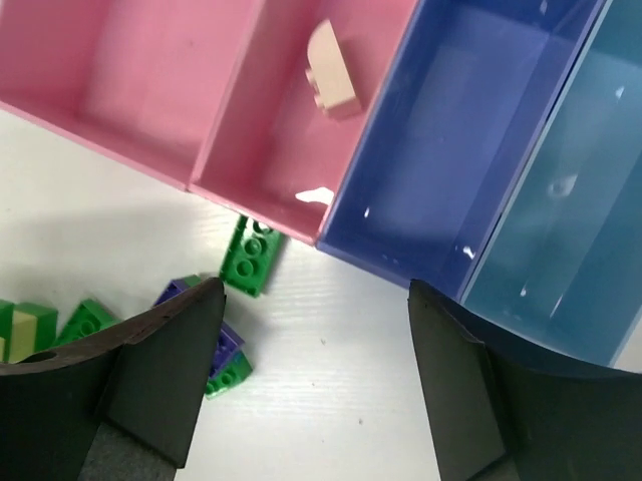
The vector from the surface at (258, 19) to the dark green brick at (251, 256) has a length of 14.4cm.
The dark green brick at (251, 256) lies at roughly 27.0cm from the camera.
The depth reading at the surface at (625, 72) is 22.7cm.
